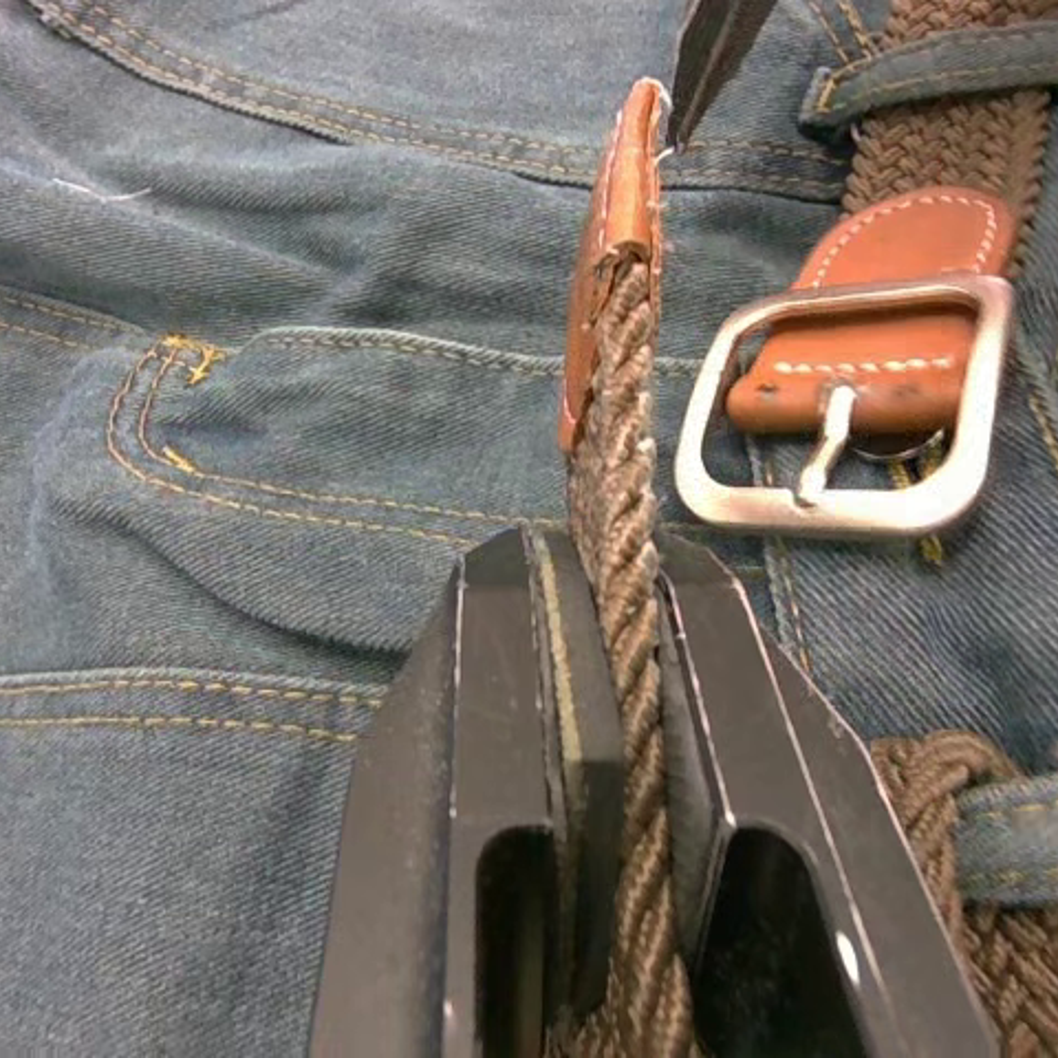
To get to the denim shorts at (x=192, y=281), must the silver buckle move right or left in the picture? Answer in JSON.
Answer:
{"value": "left"}
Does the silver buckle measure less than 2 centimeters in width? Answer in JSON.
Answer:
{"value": false}
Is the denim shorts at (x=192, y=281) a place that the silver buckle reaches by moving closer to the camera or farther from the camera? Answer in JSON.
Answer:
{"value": "farther"}
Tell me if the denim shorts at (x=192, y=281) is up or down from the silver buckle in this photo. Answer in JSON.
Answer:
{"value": "up"}
